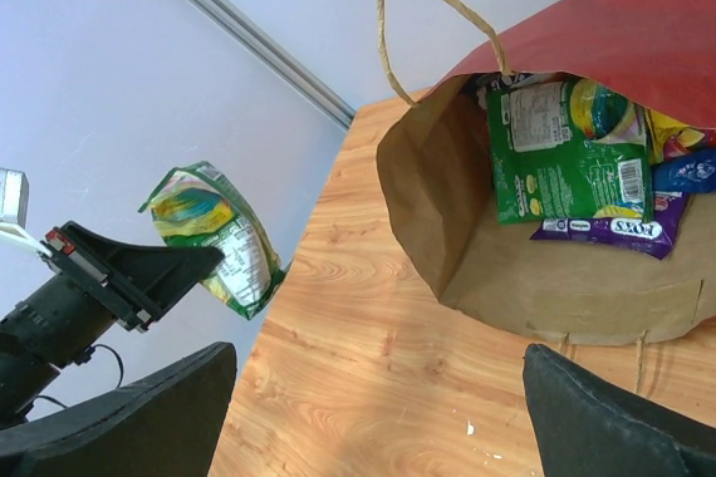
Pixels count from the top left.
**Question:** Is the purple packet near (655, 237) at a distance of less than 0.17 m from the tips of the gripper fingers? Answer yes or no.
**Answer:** No

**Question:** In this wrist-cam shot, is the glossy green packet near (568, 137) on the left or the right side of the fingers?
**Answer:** right

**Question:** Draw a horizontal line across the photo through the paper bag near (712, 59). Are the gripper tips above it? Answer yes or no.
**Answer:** No

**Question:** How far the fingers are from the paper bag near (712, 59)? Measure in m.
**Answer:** 0.251

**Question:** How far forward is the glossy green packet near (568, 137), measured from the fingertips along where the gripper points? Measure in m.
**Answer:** 0.302

